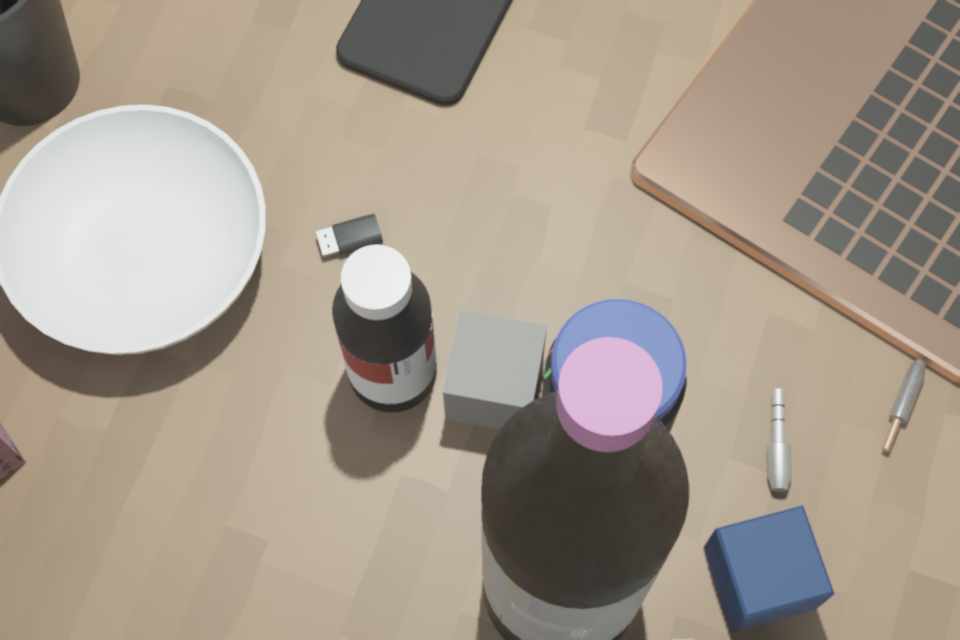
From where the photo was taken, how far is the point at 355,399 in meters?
0.735

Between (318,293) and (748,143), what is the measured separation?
24.3cm

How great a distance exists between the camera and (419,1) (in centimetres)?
81.1

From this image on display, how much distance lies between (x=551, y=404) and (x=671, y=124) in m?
0.310

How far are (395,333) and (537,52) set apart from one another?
0.777ft

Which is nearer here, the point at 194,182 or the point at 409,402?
the point at 409,402

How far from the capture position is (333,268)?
0.761 m

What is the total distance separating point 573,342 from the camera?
0.634m

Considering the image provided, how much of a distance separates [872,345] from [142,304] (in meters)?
0.378

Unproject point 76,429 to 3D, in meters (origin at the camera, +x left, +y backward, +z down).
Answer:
(0.204, -0.730, 0.055)

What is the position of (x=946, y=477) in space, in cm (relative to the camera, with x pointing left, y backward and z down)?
(-23.2, -71.9, 7.8)

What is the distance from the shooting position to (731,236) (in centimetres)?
75.7

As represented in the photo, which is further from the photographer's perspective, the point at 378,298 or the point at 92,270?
the point at 92,270

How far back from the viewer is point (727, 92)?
0.785 m

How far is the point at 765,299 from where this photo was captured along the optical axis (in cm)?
75.4

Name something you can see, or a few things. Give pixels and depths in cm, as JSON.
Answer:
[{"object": "bowl", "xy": [130, 229], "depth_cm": 76.6}, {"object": "bottle", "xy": [385, 330], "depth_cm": 64.1}]

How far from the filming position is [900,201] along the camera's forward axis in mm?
760

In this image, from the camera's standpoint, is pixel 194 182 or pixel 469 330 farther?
pixel 194 182
